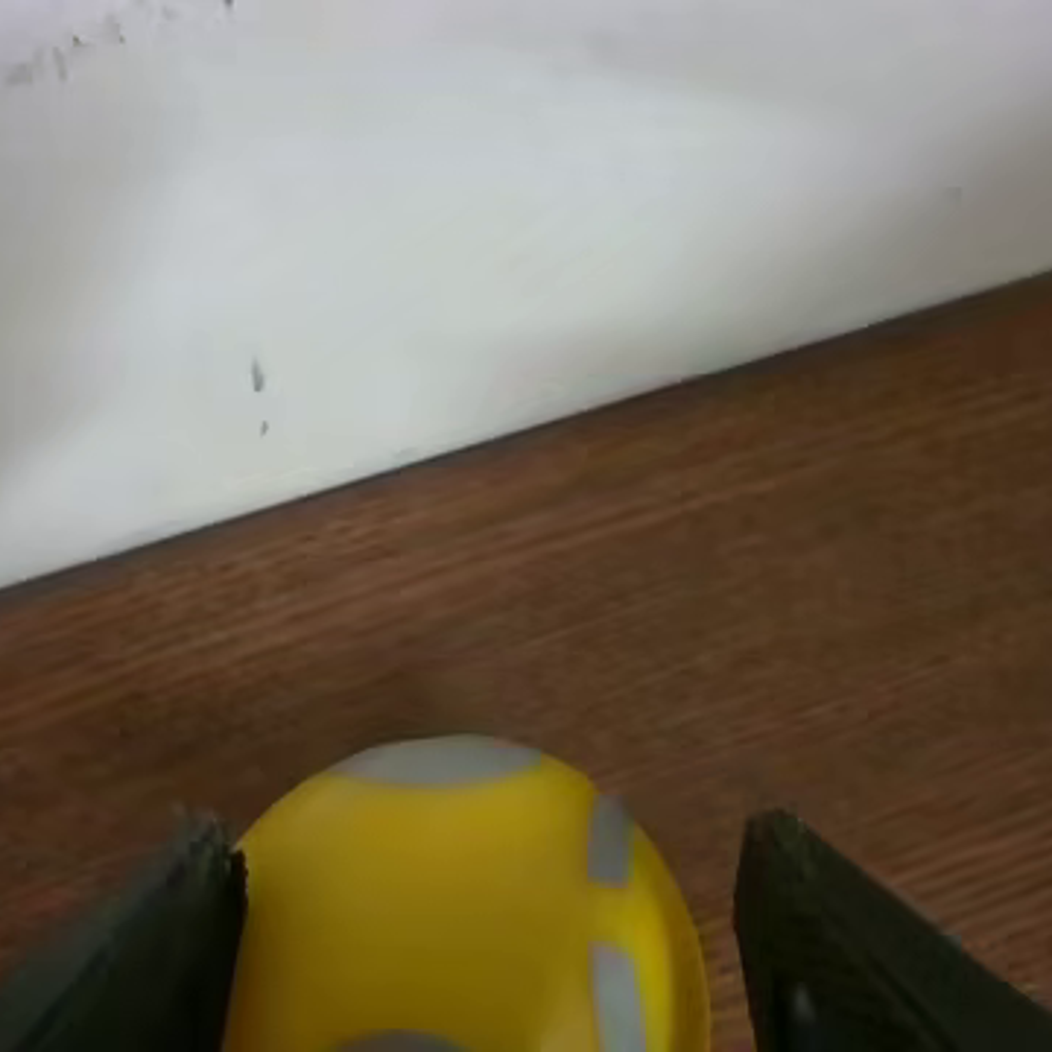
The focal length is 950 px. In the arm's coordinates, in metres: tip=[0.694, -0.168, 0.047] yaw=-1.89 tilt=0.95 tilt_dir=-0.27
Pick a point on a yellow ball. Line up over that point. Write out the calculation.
Yellow ball: pixel (471, 924)
Going straight down, the gripper lands at: (486, 863)
Offset right in the picture ≈ 0.001 m
Offset up in the picture ≈ -0.008 m
Picture right, in the arm's axes = (cos(yaw), sin(yaw)) = (cos(-1.89), sin(-1.89)) = (-0.314, -0.949)
Picture up, in the arm's axes = (-sin(yaw), cos(yaw)) = (0.949, -0.314)
Move = offset right · picture right + offset up · picture up = 0.001 · (-0.314, -0.949) + (-0.008) · (0.949, -0.314) = (-0.008, 0.002) m
Goal = tip + move = (0.694, -0.168) + (-0.008, 0.002) = (0.686, -0.166) m
Distance to move = √((-0.008)² + 0.002²) = 0.008 m
Lined up to begin with (within 0.02 m)? 0.008 < 0.02, so yes
